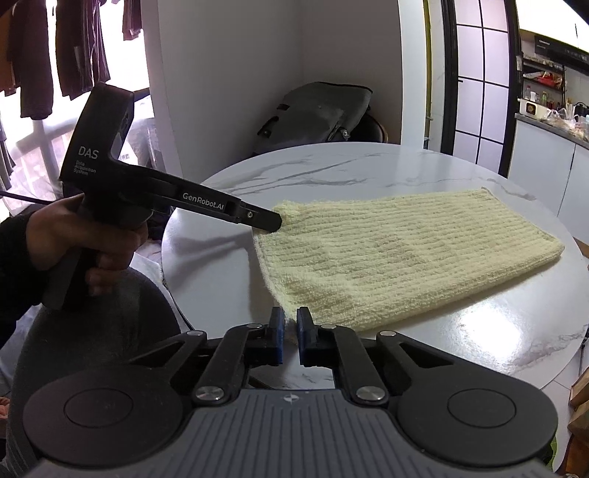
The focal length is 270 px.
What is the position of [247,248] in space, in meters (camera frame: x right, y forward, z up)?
(-0.041, 0.250, 0.000)

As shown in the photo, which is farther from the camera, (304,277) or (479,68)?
(479,68)

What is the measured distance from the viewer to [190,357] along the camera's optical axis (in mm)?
73

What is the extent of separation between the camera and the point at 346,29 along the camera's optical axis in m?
0.77

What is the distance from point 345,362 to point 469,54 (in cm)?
274.3

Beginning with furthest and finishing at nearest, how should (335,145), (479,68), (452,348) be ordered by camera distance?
(479,68), (335,145), (452,348)

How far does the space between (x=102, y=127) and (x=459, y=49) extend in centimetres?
274.1

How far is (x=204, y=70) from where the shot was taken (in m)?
0.75

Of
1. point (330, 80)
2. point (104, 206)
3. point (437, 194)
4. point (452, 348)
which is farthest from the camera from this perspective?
point (330, 80)

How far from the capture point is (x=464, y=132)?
2.00m

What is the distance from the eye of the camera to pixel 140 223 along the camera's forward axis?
7.39 inches

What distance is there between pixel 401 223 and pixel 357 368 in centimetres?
19.5

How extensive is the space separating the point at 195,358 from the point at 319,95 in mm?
985

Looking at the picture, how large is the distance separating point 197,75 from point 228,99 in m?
0.16

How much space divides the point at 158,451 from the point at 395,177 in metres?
0.41

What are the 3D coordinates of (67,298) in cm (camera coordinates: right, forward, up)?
(-18.3, 16.3, -4.0)

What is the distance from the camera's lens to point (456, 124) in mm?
2025

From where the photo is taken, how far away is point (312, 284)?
0.18 m

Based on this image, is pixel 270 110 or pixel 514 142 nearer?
pixel 270 110

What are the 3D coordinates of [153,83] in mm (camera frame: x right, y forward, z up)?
(-505, 763, 601)

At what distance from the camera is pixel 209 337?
0.17 m

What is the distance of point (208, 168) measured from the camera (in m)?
0.95

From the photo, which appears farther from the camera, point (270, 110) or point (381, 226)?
point (270, 110)
